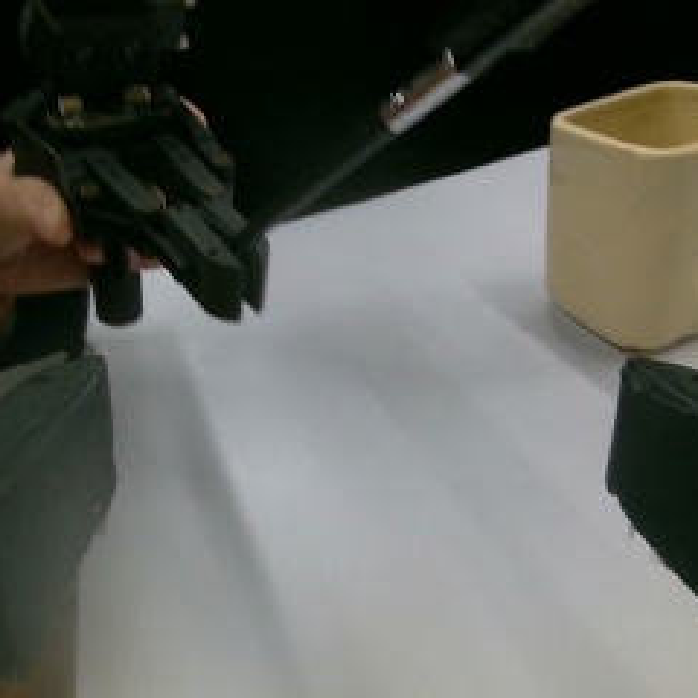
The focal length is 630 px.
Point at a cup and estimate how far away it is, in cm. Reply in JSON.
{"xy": [664, 170], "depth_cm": 26.2}
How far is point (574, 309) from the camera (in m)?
0.345
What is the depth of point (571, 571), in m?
0.234
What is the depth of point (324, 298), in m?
0.429
